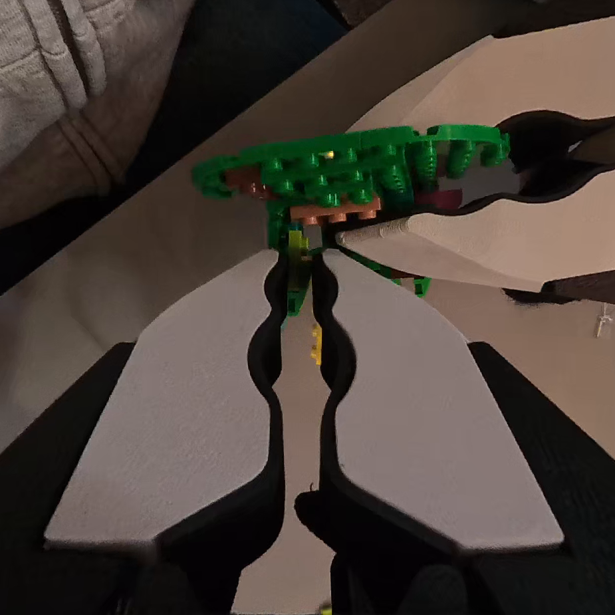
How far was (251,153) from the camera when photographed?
4.60 inches

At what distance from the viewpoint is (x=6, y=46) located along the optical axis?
0.488 feet

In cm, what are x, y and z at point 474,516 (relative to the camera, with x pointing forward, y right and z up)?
(6.8, 2.1, -2.6)

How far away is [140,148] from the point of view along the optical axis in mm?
322

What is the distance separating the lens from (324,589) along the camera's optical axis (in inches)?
10.65

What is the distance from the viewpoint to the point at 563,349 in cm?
28.5

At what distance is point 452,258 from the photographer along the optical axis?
0.142 metres

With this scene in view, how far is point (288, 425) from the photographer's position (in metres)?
0.259

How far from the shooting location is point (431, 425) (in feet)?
0.263

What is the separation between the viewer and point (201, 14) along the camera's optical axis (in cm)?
34.2
